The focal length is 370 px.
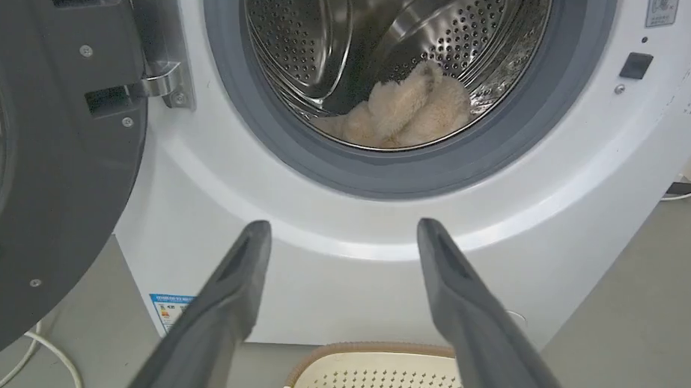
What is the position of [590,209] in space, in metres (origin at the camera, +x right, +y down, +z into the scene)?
(0.266, 0.017, 0.389)

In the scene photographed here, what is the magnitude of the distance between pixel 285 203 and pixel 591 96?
0.327m

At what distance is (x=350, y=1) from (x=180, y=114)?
0.419 meters

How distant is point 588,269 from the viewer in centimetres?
44.8

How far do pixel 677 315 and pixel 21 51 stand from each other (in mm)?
1035

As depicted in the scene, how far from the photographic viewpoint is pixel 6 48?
217mm

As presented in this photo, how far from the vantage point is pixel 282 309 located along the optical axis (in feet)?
1.643

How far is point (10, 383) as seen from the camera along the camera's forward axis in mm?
511

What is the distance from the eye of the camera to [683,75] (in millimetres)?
305

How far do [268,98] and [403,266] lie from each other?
249 millimetres

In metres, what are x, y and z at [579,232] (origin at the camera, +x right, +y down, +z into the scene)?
(0.266, 0.044, 0.408)

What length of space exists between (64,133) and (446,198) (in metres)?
0.349

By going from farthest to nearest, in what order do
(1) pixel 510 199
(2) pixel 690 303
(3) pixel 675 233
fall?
(3) pixel 675 233
(2) pixel 690 303
(1) pixel 510 199

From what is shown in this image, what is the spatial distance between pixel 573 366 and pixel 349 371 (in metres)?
0.411

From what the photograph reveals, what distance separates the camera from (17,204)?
25.8 cm

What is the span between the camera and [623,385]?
568mm

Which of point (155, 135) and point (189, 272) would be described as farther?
point (189, 272)

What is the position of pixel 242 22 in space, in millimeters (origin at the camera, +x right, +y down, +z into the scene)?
(-88, -143, 312)

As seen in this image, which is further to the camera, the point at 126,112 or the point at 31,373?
the point at 31,373

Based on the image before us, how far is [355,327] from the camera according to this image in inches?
20.78

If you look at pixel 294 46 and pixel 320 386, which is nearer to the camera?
pixel 320 386

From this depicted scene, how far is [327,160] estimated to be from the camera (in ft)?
1.309

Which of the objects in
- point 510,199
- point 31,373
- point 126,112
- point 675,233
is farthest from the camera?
point 675,233
